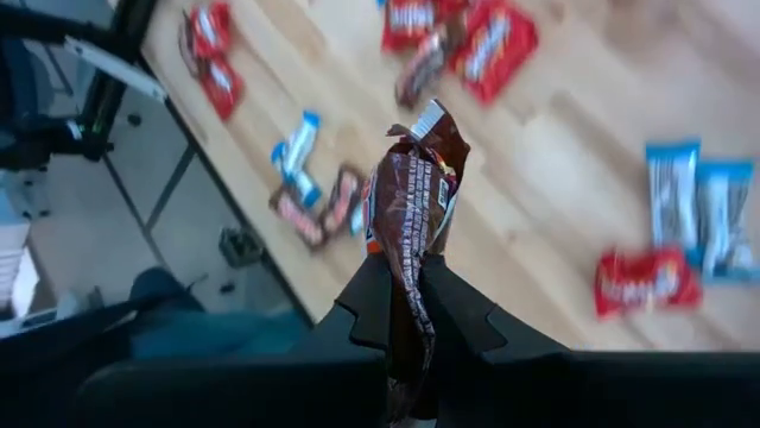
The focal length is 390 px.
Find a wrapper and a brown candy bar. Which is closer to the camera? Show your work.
Wrapper: pixel (416, 178), depth ≈ 10.8 cm
Brown candy bar: pixel (286, 206), depth ≈ 49.2 cm
Compare the depths: 10.8 < 49.2
Closer to the camera: wrapper
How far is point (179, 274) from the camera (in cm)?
219.3
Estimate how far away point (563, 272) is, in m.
0.35
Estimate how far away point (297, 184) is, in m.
0.50
